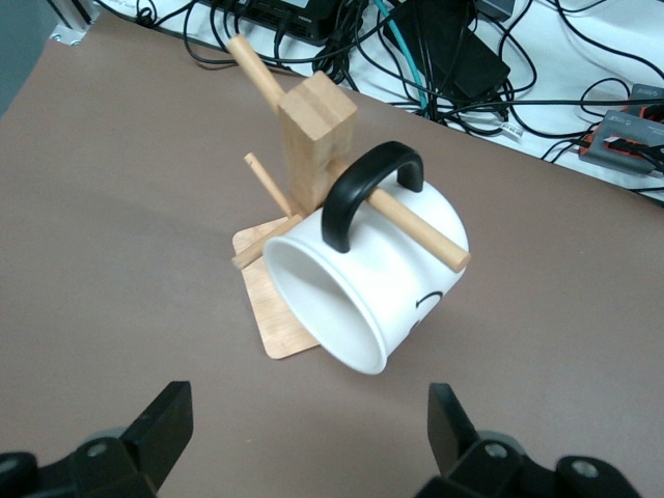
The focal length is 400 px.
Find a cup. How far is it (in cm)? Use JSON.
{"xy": [360, 296], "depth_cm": 18.8}
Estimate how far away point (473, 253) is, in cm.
51.4
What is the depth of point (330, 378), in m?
0.46
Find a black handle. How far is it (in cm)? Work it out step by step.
Location: (388, 158)
Edges: (322, 231), (416, 153)
Size in the image = sqrt((416 - 322)**2 + (231 - 153)**2) = 122 px
True size ~ 5.9 cm
Depth = focal length * true size / size in the image = 400 * 5.9 / 122 = 19.3 cm
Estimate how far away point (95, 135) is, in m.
0.53
